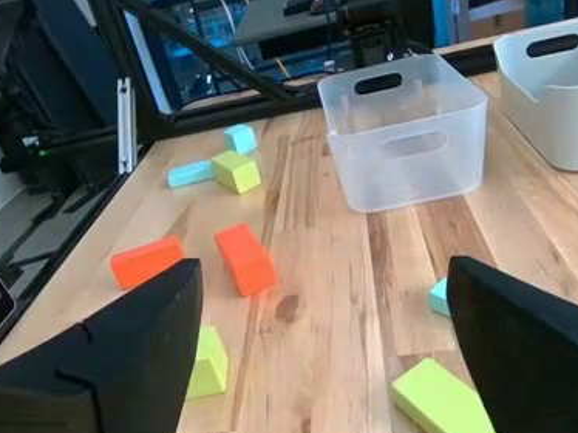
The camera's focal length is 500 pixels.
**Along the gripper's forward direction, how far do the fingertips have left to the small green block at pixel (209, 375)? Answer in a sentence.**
Only counting the approach direction, the small green block at pixel (209, 375) is forward of the fingertip plane by 156mm.

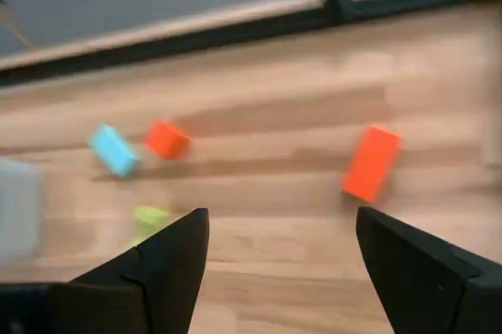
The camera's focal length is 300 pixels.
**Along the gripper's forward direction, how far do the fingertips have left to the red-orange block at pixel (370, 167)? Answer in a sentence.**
Only counting the approach direction, the red-orange block at pixel (370, 167) is forward of the fingertip plane by 147mm.

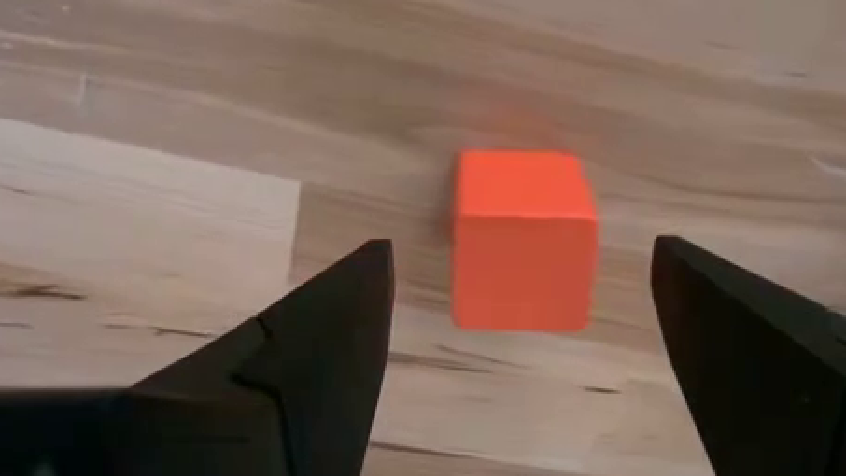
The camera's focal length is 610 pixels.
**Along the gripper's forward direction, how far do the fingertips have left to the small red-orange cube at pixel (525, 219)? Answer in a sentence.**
Only counting the approach direction, the small red-orange cube at pixel (525, 219) is forward of the fingertip plane by 15mm.

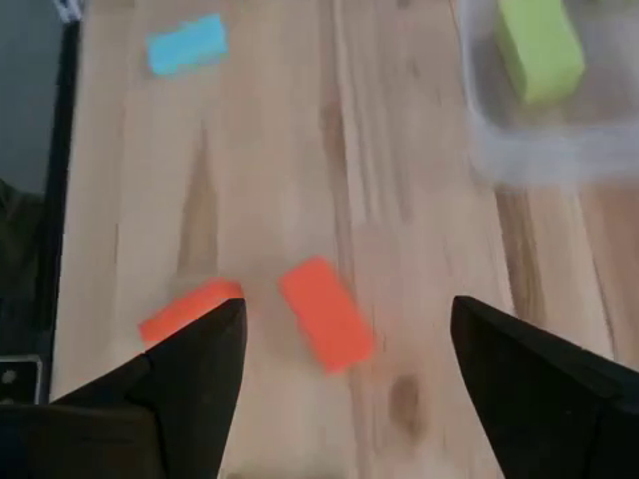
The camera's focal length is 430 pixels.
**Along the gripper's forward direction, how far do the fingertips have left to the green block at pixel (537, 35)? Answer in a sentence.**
Only counting the approach direction, the green block at pixel (537, 35) is forward of the fingertip plane by 165mm.

